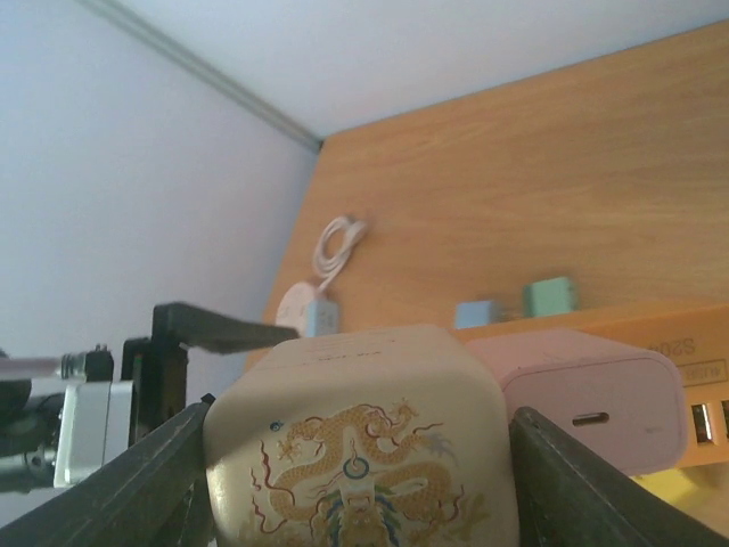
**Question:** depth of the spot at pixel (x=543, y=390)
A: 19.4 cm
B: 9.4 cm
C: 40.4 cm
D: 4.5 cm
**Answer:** B

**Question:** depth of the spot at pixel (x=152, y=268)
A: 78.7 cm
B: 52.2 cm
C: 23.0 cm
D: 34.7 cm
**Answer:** A

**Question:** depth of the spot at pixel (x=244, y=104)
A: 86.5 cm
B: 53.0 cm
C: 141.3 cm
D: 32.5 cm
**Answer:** A

